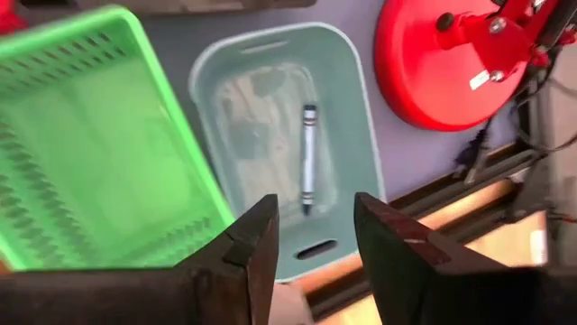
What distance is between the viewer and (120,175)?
8.26 inches

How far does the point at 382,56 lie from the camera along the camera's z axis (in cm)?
23.6

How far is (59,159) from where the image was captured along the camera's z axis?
0.197 metres

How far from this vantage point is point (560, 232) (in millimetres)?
366

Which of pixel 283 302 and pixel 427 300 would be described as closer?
pixel 427 300

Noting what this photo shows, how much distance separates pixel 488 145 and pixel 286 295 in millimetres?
237

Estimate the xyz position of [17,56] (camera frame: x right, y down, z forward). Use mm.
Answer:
(-130, -50, 141)

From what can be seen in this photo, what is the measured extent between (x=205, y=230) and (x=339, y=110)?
13.2 cm

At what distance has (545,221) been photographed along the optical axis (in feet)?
1.152

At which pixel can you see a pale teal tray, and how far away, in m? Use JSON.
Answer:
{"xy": [351, 135], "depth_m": 0.214}

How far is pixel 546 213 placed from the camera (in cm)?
34.9

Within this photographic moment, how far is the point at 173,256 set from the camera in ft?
0.650

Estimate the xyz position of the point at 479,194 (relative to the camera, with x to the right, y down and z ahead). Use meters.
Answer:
(0.199, 0.035, 0.301)

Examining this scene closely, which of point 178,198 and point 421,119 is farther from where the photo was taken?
point 421,119

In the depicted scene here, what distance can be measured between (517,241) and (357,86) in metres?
0.307

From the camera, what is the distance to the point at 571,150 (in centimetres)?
31.3

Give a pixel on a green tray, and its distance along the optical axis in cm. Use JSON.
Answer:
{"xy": [81, 135], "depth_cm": 19.8}

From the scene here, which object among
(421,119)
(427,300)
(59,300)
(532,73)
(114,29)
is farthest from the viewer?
(532,73)

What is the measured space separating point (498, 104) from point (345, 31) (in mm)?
154
